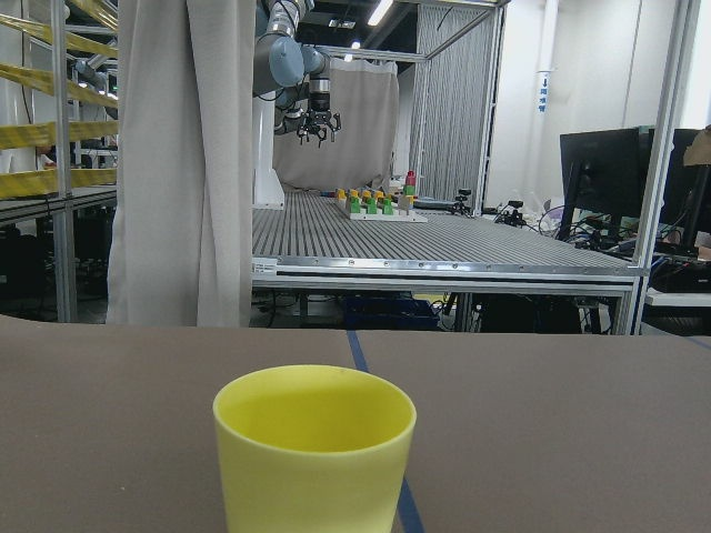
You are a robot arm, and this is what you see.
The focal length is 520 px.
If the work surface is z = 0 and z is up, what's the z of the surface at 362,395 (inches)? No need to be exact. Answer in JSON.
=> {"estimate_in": 3}
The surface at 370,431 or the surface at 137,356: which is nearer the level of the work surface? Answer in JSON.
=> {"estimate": "surface at 137,356"}
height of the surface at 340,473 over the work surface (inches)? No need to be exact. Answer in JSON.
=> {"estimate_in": 3}
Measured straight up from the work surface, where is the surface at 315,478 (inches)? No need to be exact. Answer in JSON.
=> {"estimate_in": 3}
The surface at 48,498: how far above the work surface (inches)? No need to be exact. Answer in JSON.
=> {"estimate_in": 0}
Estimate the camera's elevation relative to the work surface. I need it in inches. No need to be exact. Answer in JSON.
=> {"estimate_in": 7}
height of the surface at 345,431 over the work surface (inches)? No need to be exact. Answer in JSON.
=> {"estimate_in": 2}
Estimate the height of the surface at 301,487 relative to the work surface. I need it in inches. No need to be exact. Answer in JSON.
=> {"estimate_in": 3}
